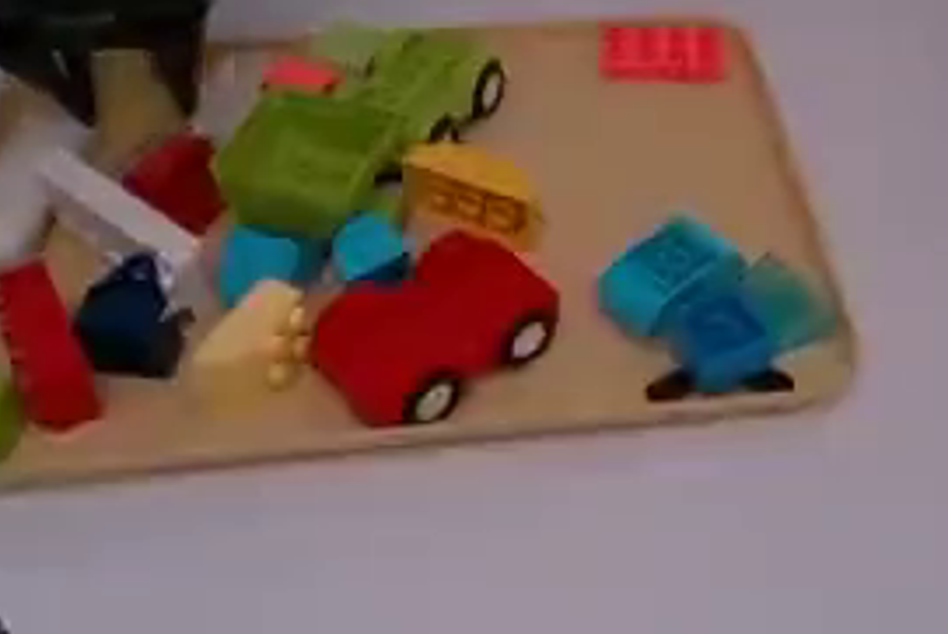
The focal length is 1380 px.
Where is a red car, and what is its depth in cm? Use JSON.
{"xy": [400, 348], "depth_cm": 53.3}
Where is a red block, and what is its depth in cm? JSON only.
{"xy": [50, 369], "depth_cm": 51.4}
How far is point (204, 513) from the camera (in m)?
0.507
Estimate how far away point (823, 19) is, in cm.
77.4
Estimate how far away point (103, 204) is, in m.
0.570
